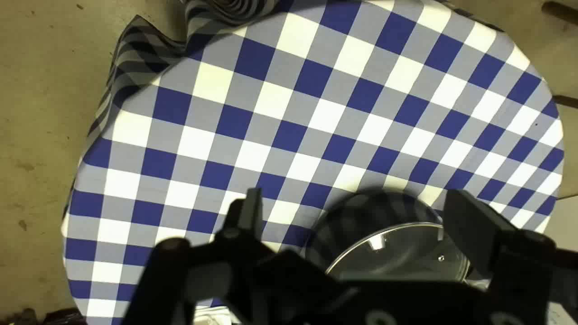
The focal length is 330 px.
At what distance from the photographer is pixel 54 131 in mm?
1169

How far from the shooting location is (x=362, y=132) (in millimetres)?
494

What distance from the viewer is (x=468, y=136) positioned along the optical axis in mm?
536

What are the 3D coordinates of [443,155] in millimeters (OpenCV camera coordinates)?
(252, -14, 545)

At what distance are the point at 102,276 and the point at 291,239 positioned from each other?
0.314 m

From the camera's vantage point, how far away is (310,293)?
0.272 ft

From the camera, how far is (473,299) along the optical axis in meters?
0.088

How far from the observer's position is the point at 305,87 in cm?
44.2

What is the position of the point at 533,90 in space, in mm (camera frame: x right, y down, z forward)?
(379, -115, 515)

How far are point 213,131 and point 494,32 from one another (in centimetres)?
40.7

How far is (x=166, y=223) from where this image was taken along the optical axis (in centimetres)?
51.0

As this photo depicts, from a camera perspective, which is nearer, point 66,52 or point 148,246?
point 148,246

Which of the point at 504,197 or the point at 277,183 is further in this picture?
the point at 504,197

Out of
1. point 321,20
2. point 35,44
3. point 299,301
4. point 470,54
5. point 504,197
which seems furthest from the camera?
point 35,44

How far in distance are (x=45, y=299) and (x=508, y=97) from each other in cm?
195.7

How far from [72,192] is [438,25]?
54.6cm

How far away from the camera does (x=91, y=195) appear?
1.523 feet

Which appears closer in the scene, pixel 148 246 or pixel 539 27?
pixel 148 246

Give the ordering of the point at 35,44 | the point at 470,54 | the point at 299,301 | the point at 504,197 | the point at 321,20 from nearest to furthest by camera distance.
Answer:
the point at 299,301 → the point at 321,20 → the point at 470,54 → the point at 504,197 → the point at 35,44

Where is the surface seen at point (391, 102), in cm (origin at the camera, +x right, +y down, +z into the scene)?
(14.6, -8.8, 47.8)

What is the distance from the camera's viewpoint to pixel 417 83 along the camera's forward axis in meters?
0.471

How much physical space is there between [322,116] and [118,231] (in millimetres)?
350

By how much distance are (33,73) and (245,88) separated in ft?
3.323
